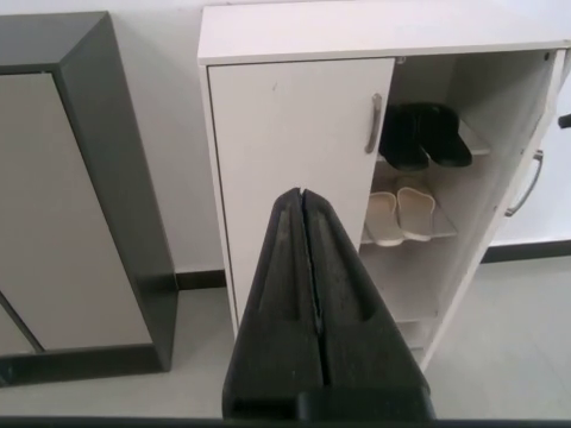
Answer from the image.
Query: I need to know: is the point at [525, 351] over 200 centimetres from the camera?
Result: No.
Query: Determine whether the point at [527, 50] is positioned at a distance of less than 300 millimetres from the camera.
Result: No.
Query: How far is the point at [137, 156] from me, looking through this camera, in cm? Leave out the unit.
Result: 80.0
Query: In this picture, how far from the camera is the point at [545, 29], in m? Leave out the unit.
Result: 0.591
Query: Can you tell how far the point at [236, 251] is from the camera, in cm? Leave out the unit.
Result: 70.8
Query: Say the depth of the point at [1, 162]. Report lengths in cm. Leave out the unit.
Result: 54.3
